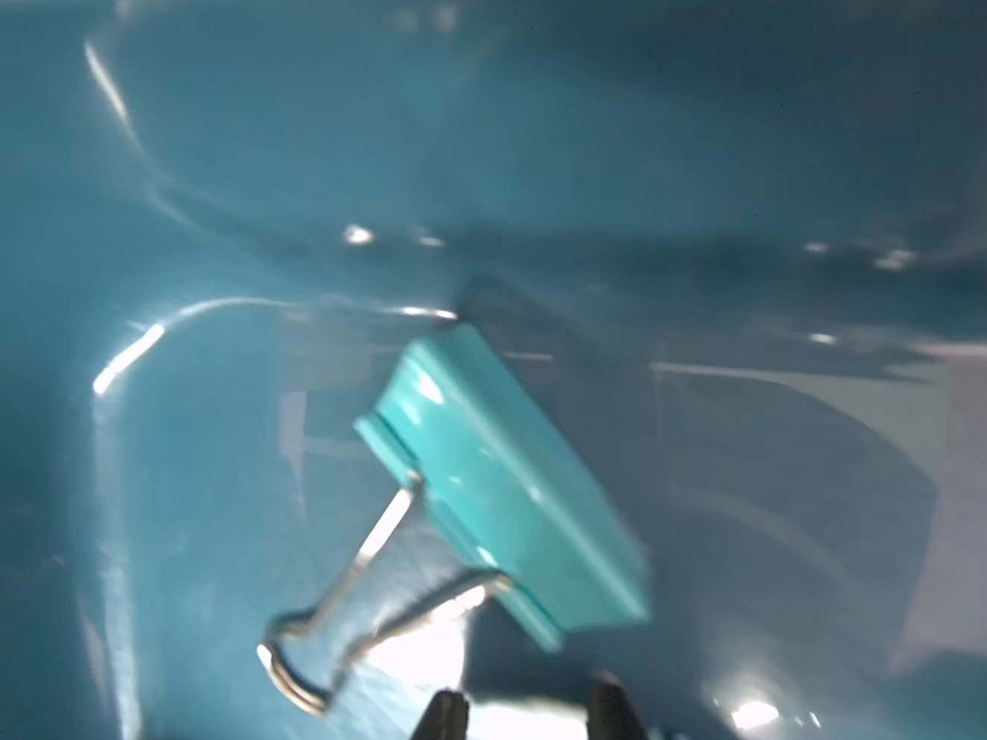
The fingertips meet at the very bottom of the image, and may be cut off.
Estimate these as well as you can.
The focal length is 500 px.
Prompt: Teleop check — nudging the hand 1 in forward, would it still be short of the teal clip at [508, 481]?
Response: Nope

